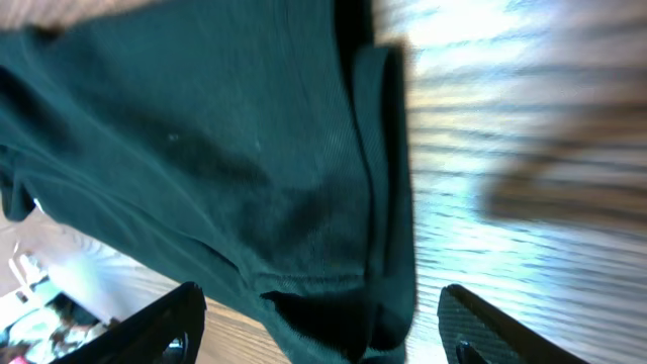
gripper-frame in-plane TCP move to the T-shirt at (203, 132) = Left: 52 mm, up: 30 mm.
approach-axis distance from the jaw tips to the T-shirt = 69 mm.
